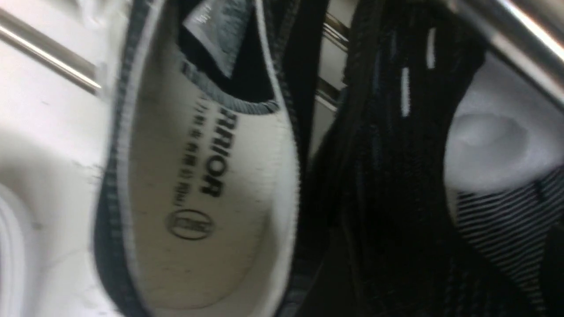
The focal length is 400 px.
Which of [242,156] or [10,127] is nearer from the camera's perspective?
[242,156]

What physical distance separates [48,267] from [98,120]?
3.38 inches

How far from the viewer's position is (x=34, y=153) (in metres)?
0.220

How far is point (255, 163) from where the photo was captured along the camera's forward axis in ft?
0.532

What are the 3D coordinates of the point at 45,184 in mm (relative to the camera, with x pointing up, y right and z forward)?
(-10, -134, 220)

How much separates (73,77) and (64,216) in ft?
0.267

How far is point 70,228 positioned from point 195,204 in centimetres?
11.0

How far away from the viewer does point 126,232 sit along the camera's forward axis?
98 millimetres

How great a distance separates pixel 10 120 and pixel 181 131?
13.1cm

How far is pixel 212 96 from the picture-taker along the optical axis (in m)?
0.154

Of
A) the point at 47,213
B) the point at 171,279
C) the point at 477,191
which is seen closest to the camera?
the point at 171,279

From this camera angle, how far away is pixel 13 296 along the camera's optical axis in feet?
0.579

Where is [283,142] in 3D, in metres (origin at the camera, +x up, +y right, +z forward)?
(0.009, -0.003, 0.165)

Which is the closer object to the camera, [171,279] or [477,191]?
[171,279]

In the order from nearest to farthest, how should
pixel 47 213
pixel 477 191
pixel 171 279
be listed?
pixel 171 279
pixel 477 191
pixel 47 213

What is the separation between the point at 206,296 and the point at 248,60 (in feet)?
0.292

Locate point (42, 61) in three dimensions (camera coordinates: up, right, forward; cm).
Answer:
(6.0, -14.2, 23.1)

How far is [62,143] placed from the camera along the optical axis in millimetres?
227

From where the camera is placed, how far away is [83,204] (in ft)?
0.739

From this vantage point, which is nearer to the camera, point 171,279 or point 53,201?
point 171,279

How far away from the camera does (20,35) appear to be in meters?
0.229

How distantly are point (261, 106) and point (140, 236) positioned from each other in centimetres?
6.7

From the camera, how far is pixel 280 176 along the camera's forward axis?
16.2 cm
